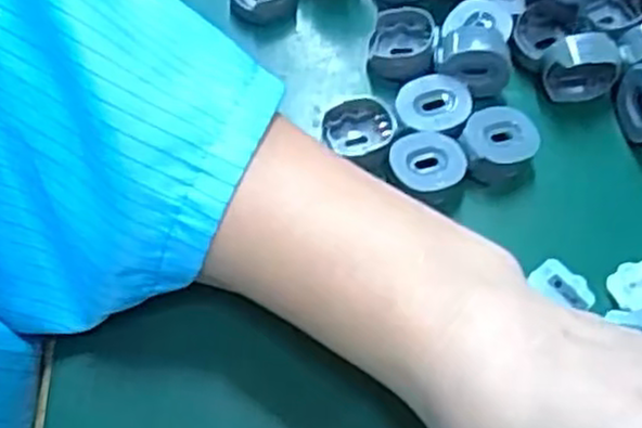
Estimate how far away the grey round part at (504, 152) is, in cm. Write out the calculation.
Endpoints: (499, 105), (499, 189)
Real span ≈ 3.2 cm
Span in the image = 189 − 105 = 84 px
Focal length ≈ 790 px
Distance from the camera = focal length × real span ÷ span in the image = 790 × 3.2 ÷ 84 = 30.1 cm
